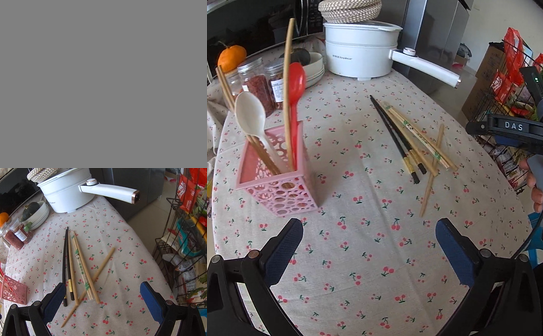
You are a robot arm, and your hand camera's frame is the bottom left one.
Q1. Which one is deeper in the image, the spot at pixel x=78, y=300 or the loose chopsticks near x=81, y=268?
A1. the loose chopsticks near x=81, y=268

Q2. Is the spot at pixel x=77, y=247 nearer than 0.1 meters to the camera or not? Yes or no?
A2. no

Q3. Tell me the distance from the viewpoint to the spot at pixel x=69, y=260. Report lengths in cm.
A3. about 24.9 centimeters

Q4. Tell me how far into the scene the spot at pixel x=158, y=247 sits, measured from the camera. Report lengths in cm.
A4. about 33.8 centimeters

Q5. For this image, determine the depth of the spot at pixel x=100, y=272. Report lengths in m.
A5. about 0.218 meters

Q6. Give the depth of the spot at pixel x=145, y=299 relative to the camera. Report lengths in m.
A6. about 0.094 meters

